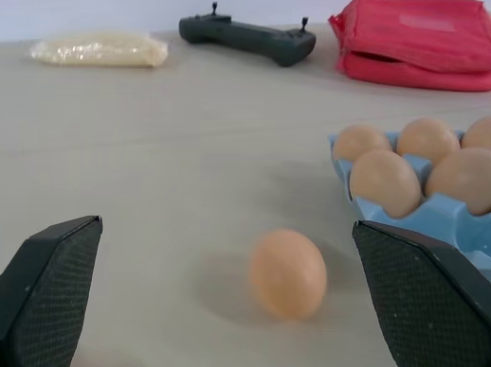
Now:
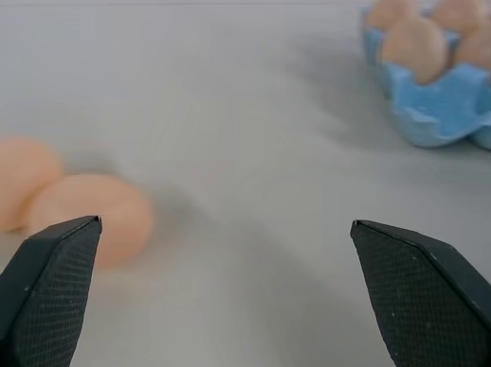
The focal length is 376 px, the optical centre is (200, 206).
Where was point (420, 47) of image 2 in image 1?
[389, 179]
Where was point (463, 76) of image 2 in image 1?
[438, 207]
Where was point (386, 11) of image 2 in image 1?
[352, 139]
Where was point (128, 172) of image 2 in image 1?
hidden
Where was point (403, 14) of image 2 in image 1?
[368, 143]
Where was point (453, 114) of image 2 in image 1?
hidden
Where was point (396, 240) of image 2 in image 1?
on the gripper
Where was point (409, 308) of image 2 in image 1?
on the gripper
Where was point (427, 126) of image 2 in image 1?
hidden
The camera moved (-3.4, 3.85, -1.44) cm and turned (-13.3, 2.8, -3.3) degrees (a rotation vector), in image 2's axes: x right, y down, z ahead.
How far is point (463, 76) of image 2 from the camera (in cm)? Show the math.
Same point in image 1: (438, 207)
Lens distortion: too large to triangulate
Depth: about 21.5 cm
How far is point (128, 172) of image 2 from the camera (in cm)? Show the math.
Same point in image 1: hidden, so can't triangulate
Depth: about 19.0 cm
